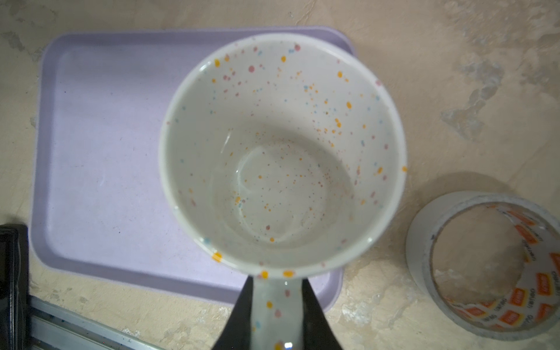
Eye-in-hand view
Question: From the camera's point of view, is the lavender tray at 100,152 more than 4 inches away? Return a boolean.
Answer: true

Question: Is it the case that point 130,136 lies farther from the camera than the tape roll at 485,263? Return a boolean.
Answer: true

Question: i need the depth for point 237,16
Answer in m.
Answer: 0.183 metres

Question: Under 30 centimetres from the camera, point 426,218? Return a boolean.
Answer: true

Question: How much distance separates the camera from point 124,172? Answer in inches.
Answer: 7.7 inches

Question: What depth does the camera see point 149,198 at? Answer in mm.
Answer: 192 millimetres

